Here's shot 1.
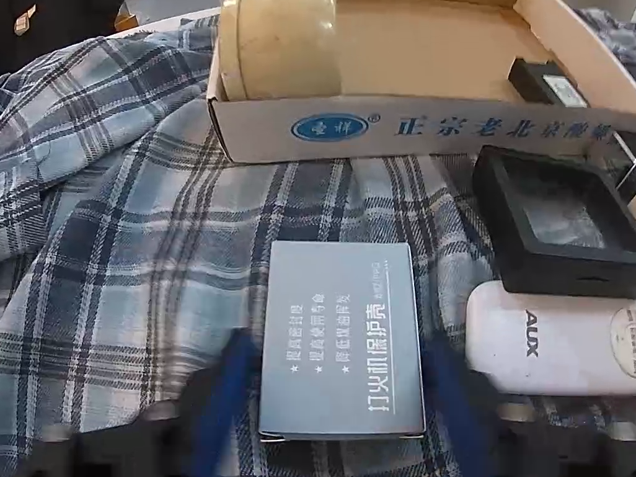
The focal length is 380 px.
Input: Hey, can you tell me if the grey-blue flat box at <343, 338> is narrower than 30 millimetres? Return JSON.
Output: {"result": false}
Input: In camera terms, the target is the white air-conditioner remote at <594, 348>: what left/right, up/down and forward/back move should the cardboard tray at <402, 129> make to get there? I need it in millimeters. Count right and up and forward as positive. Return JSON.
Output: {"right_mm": 63, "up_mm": -85, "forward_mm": -49}
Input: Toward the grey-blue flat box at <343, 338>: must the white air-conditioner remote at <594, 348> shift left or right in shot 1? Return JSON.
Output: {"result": "left"}
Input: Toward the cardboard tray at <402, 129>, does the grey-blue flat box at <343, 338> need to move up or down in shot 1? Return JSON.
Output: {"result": "up"}
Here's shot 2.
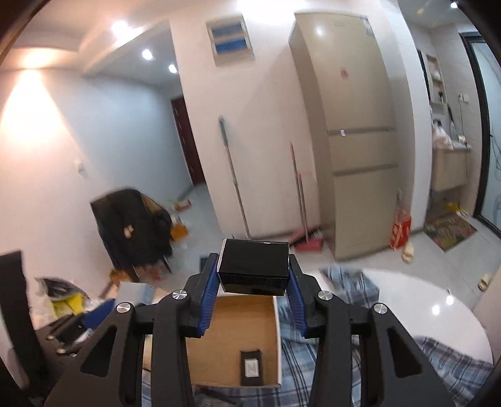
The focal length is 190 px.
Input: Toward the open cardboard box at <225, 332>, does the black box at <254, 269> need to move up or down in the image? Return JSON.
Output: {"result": "down"}
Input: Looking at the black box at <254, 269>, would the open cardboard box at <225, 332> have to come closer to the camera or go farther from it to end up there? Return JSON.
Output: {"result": "closer"}
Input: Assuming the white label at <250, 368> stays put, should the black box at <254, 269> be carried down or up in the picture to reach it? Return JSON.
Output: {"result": "down"}
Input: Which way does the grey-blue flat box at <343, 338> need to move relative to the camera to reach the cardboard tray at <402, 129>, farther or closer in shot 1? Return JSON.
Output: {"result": "farther"}
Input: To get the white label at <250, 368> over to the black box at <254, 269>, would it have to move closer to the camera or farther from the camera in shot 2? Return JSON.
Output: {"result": "closer"}
